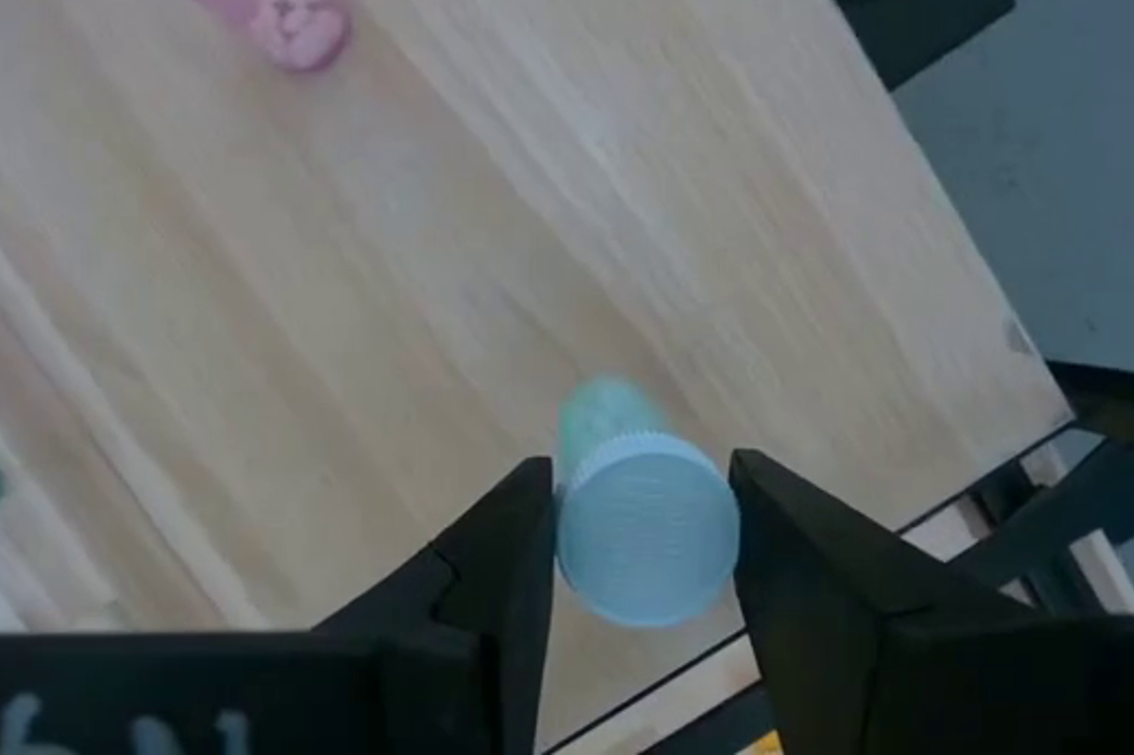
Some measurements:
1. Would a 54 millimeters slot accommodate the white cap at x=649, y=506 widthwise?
Yes
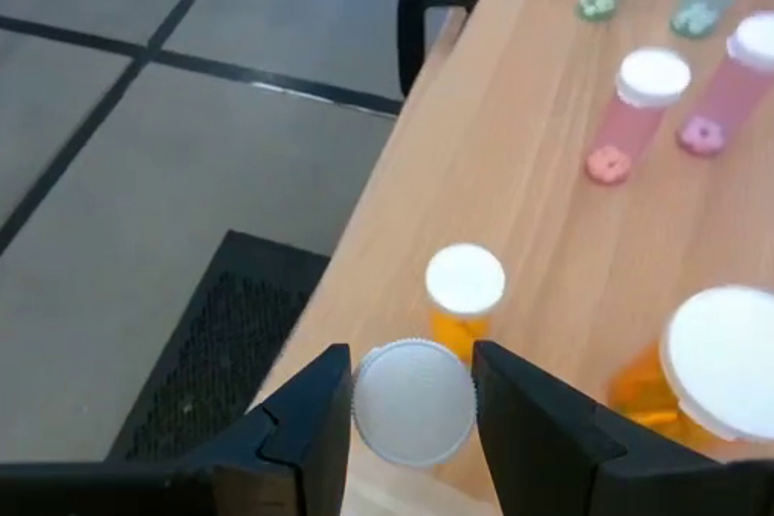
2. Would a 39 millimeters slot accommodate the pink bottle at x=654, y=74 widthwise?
Yes
